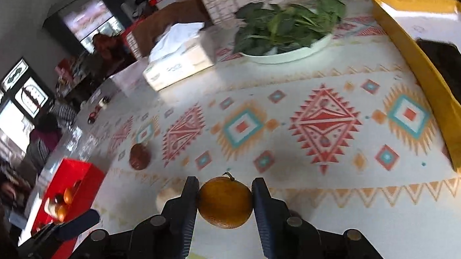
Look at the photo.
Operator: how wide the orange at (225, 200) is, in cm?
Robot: around 3.3 centimeters
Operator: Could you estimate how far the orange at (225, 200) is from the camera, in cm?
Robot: around 10.6 centimeters
